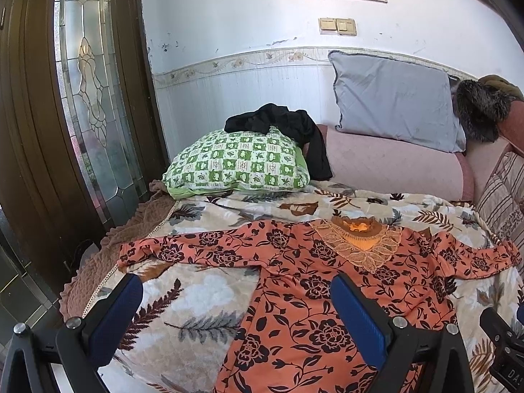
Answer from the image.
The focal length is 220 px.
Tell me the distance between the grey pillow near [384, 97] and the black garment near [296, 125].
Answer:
Looks like 411 millimeters.
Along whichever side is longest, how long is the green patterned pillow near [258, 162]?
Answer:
Roughly 508 millimeters at its longest.
